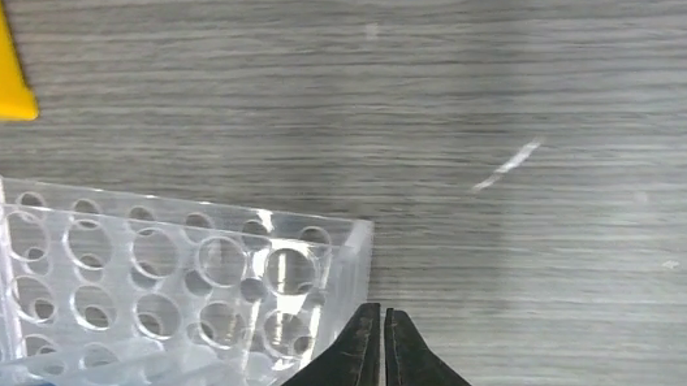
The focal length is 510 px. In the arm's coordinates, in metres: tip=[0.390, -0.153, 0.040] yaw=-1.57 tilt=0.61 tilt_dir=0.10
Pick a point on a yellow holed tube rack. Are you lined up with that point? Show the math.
Yellow holed tube rack: at (0, 94)
Where the gripper would land if lowered vertically: (384, 291)
Error right in the picture ≈ -0.115 m
Error up in the picture ≈ 0.062 m
Picture right, in the arm's axes = (cos(yaw), sin(yaw)) = (cos(-1.57), sin(-1.57)) = (0.001, -1.000)
Picture up, in the arm's axes = (-sin(yaw), cos(yaw)) = (1.000, 0.001)
Move = error right · picture right + error up · picture up = -0.115 · (0.001, -1.000) + 0.062 · (1.000, 0.001) = (0.062, 0.115) m
Goal = tip + move = (0.390, -0.153) + (0.062, 0.115) = (0.452, -0.038) m
Length of the move = √(0.062² + 0.115²) = 0.131 m
Lined up (within 0.02 m)? 0.131 ≥ 0.02, so no
